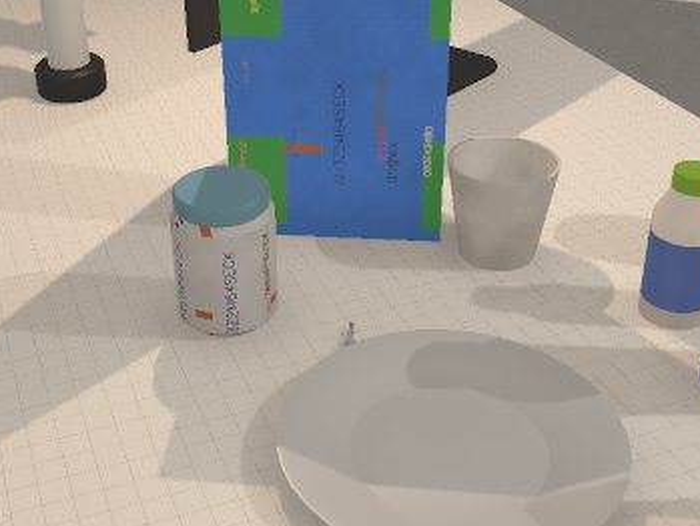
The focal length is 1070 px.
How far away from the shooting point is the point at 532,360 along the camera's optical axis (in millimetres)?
751

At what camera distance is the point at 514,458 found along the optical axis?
0.685m

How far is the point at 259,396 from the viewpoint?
2.424ft

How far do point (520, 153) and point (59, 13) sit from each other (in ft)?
1.750

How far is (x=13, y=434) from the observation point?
70.2cm

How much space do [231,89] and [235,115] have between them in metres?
0.023

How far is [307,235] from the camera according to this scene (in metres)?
0.919

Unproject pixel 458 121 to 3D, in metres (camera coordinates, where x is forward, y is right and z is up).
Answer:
(1.116, 0.112, 0.147)

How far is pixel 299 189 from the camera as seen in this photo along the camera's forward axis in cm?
89.5

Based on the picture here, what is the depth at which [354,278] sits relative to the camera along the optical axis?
0.865 metres

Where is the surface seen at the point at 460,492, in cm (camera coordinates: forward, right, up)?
(66.0, 6.5, -13.7)

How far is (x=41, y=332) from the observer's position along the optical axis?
2.620ft

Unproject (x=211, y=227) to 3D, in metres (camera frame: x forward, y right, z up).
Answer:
(0.746, -0.097, 0.024)

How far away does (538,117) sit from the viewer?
3.689ft
